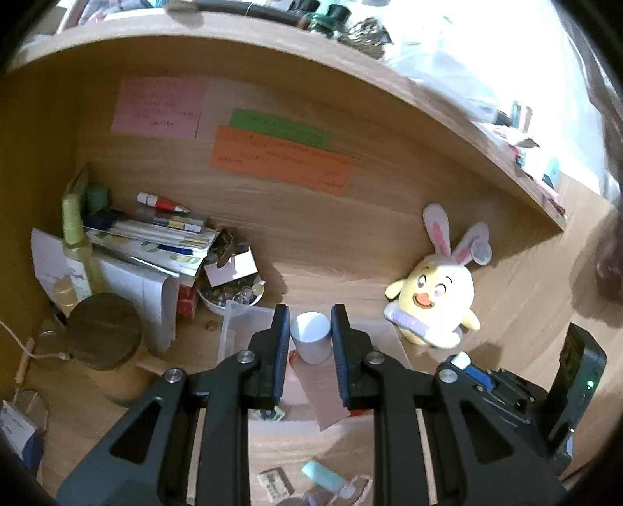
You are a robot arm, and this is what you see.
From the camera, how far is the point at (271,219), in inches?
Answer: 14.9
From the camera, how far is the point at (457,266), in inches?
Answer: 15.6
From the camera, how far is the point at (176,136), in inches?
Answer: 10.8
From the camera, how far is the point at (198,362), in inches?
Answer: 11.1
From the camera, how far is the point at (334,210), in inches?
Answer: 15.5
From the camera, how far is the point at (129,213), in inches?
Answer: 10.8
